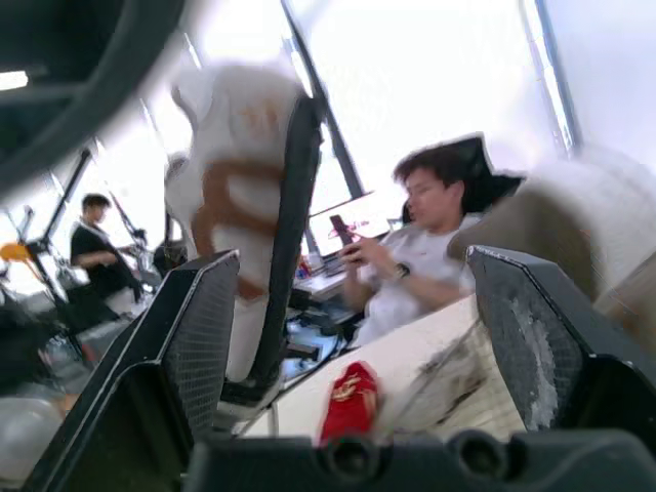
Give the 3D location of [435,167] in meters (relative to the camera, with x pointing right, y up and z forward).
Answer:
(0.302, 0.226, 1.156)

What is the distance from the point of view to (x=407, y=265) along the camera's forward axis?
3.418 ft

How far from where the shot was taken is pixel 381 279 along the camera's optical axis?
1035mm

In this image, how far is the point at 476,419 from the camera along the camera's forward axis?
1.607 feet

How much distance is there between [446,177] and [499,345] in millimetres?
1117

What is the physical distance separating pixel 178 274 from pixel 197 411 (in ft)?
0.085

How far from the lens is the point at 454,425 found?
492 millimetres

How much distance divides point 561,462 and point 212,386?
0.061 meters

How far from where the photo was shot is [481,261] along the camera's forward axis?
0.097 meters

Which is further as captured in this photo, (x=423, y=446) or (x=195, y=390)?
(x=195, y=390)

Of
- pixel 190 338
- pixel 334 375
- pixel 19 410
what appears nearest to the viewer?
pixel 190 338

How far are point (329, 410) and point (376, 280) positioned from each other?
0.532 meters

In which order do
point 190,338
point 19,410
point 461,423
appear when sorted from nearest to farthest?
point 190,338 → point 19,410 → point 461,423

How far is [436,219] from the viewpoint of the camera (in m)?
1.157

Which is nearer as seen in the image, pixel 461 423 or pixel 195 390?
pixel 195 390

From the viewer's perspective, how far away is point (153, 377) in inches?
2.38

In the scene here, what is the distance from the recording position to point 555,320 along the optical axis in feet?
0.217

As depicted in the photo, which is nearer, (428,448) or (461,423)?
(428,448)

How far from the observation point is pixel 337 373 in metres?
0.729

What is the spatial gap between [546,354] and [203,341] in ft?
0.205

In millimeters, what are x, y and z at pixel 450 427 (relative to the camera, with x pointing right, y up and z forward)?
(149, -228, 492)

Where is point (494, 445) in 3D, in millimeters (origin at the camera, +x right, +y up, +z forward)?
(20, -25, 49)
